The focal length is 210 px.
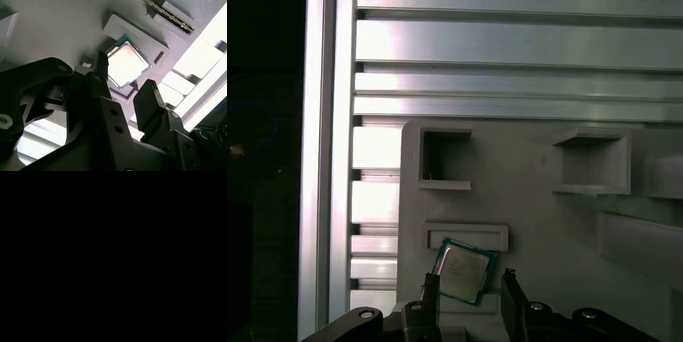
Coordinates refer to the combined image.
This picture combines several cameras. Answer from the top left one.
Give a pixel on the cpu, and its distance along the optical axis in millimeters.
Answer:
[122,63], 180 millimeters

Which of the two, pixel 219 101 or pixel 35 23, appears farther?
pixel 219 101

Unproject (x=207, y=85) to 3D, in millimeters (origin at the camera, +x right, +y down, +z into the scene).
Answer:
(97, 0, 216)

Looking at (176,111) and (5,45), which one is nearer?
(5,45)

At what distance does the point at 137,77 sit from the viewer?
0.659 feet

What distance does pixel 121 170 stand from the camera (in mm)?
64

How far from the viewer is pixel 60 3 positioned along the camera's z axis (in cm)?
16.9

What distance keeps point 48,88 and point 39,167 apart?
50 mm

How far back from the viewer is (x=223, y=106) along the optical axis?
49.84 inches

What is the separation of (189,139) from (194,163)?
16 millimetres

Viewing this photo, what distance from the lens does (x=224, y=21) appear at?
0.603ft

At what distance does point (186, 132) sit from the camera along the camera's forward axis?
0.113 meters

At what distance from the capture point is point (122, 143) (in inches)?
2.96

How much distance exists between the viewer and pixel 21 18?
17.5 cm

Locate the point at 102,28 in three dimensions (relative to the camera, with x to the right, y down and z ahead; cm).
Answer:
(-1.0, -4.8, 17.9)

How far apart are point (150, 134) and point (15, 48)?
0.143 meters
